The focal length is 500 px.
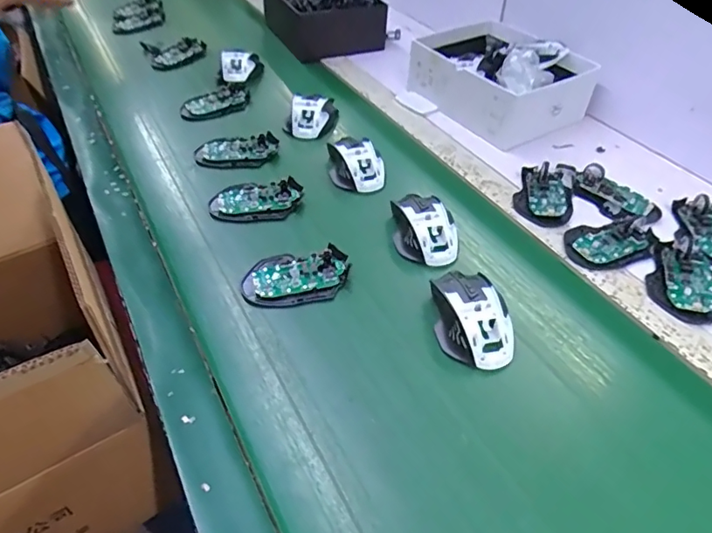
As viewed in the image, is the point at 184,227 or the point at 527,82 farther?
the point at 527,82

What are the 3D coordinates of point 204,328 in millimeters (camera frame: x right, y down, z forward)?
(-152, 62, 506)

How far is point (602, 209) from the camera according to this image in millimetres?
645

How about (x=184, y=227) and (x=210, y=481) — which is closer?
(x=210, y=481)

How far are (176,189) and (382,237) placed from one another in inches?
11.51

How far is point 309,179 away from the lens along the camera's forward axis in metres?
0.681

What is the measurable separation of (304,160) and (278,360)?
0.347 meters

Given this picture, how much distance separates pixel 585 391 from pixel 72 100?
34.49 inches

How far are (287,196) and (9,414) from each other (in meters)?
0.367

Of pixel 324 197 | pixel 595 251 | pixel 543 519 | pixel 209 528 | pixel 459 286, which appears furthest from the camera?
pixel 324 197

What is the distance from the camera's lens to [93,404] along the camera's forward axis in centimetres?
46.1

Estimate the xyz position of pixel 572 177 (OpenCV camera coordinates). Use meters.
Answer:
(0.297, -0.122, 0.682)

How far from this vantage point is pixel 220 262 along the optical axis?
0.580 m

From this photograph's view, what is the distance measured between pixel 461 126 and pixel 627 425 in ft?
1.692

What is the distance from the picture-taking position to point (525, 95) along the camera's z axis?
27.43 inches

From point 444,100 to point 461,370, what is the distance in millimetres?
494

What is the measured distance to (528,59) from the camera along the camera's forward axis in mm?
720

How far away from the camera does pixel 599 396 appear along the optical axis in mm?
458

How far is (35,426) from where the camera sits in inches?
17.37

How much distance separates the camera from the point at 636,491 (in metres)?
0.419

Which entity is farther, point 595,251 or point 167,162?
point 167,162

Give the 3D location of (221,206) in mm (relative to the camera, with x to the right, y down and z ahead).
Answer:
(-169, -75, 629)

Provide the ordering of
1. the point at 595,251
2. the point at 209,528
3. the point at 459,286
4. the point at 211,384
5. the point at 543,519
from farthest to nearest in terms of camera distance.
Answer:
the point at 595,251 → the point at 459,286 → the point at 211,384 → the point at 543,519 → the point at 209,528
